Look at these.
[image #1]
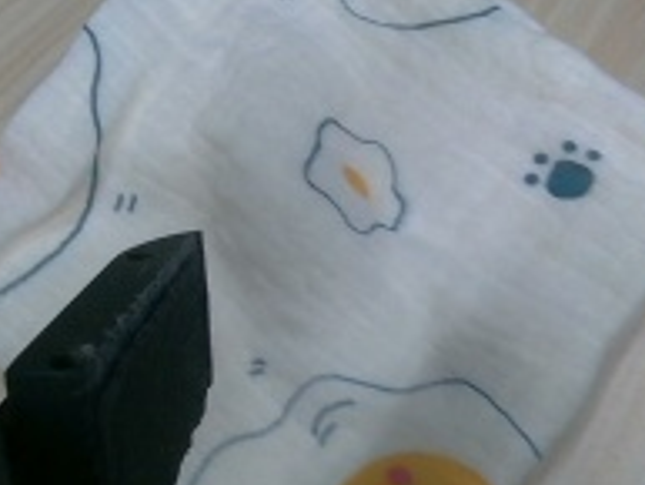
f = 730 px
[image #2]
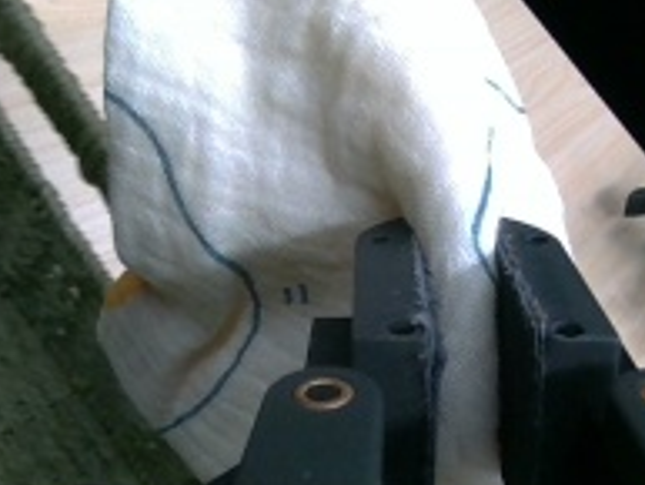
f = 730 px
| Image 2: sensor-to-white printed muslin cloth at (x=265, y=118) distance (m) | 0.120 |
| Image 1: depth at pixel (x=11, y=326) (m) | 0.161 |
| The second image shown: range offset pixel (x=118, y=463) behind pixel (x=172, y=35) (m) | 0.156 |
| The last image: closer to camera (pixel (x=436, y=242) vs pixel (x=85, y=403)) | pixel (x=436, y=242) |
